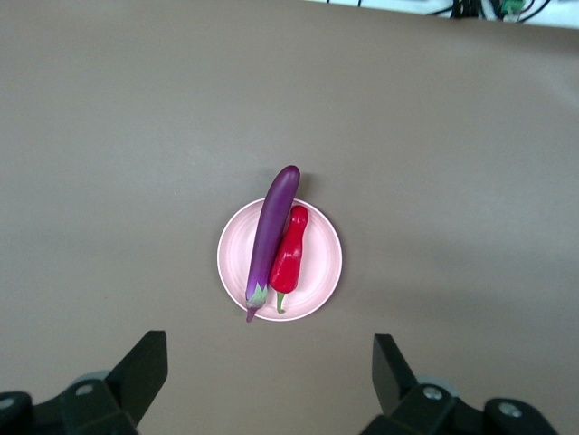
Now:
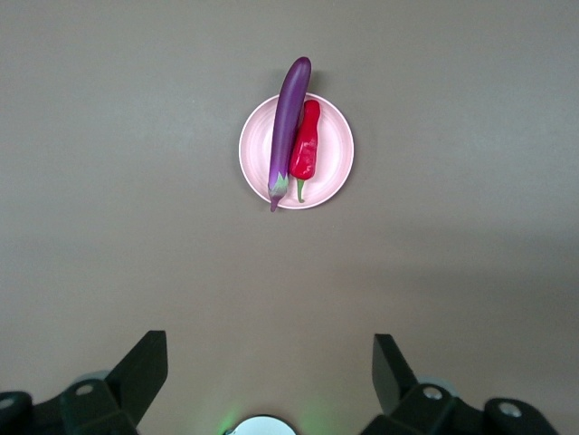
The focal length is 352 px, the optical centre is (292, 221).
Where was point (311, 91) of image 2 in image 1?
[300, 197]
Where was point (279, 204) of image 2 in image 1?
[256, 314]
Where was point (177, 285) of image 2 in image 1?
hidden
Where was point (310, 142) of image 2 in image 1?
[294, 254]
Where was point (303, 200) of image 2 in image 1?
[283, 311]
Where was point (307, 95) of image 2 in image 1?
[294, 201]
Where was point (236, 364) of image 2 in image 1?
out of view
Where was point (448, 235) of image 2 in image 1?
[442, 361]
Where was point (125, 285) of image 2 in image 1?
hidden
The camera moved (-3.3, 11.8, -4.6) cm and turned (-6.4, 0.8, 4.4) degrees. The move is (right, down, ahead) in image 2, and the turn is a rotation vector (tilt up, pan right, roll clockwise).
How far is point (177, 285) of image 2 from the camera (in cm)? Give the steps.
Match in image 1: hidden, so can't triangulate
Depth: about 68.1 cm
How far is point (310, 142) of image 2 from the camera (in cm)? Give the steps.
Match in image 1: (294, 254)
Lens distortion: small
Corrected for the turn = (294, 254) rotated by (6.4, -0.8, -4.4) degrees = (290, 215)
Parallax in y = 215 - 142 = 73 px
Pixels from centre = 215 - 221 = -6 px
Depth = (focal length * move down - pixels from centre * move ahead) / parallax = (352 * 11.8 - (-6) * (-4.6)) / 73 = (4153.6 - 27.6) / 73 = 4126 / 73 = 56.5 cm
